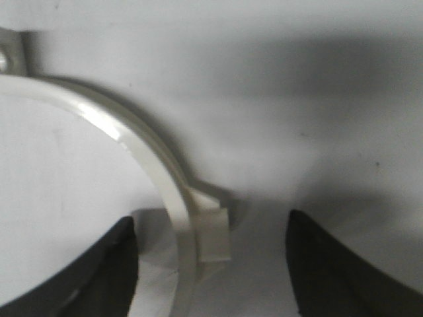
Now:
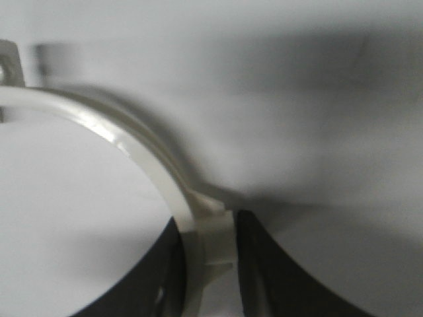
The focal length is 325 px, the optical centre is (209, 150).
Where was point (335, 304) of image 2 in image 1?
on the gripper
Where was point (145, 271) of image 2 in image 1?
on the gripper
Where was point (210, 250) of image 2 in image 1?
moved
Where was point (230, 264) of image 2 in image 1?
on the gripper
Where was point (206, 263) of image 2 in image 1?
on the gripper
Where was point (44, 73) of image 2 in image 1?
out of view
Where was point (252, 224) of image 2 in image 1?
on the gripper
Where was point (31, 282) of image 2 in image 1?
out of view
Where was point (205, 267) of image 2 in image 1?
on the gripper
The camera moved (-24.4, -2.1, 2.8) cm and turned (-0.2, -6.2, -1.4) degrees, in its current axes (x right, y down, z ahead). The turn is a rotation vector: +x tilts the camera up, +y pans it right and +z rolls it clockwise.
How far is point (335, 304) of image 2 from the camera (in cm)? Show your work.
Match in image 1: it moves with the camera, so can't triangulate
Depth by eye ~ 6.3 cm
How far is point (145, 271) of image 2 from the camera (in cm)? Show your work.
Match in image 1: it moves with the camera, so can't triangulate
Depth by eye ~ 7.7 cm
